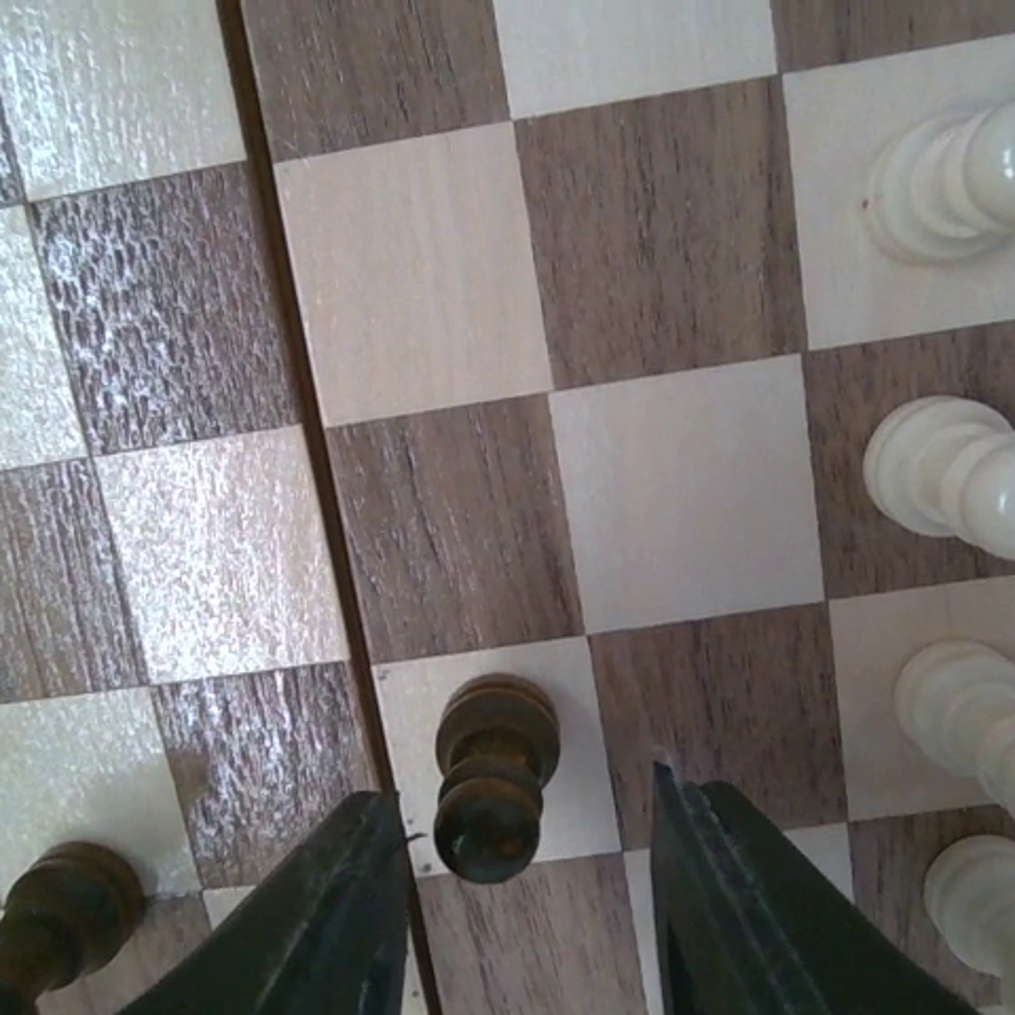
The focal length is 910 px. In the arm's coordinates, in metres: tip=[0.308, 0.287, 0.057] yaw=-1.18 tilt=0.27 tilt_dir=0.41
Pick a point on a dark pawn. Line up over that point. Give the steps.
Dark pawn: pixel (495, 730)
Going straight down, the gripper lands at: (546, 838)
Offset right in the image ≈ -0.006 m
Offset up in the image ≈ 0.007 m
Image right, in the arm's axes = (cos(yaw), sin(yaw)) = (cos(-1.18), sin(-1.18)) = (0.381, -0.925)
Image up, in the arm's axes = (-sin(yaw), cos(yaw)) = (0.925, 0.381)
Move = offset right × image right + offset up × image up = -0.006 × (0.381, -0.925) + 0.007 × (0.925, 0.381) = (0.004, 0.008) m
Goal = tip + move = (0.308, 0.287) + (0.004, 0.008) = (0.312, 0.295) m
Length of the move = √(0.004² + 0.008²) = 0.009 m
Lined up already (within 0.02 m)? 0.009 < 0.02, so yes
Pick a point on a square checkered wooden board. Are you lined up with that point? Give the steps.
Square checkered wooden board: pixel (341, 407)
Going straight down, the gripper lands at: (546, 838)
Offset right in the image ≈ -0.024 m
Offset up in the image ≈ 0.044 m
Image right, in the arm's axes = (cos(yaw), sin(yaw)) = (cos(-1.18), sin(-1.18)) = (0.381, -0.925)
Image up, in the arm's axes = (-sin(yaw), cos(yaw)) = (0.925, 0.381)
Move = offset right × image right + offset up × image up = -0.024 × (0.381, -0.925) + 0.044 × (0.925, 0.381) = (0.032, 0.039) m
Goal = tip + move = (0.308, 0.287) + (0.032, 0.039) = (0.340, 0.326) m
Length of the move = √(0.032² + 0.039²) = 0.050 m
Lined up (within 0.02 m)? 0.050 ≥ 0.02, so no
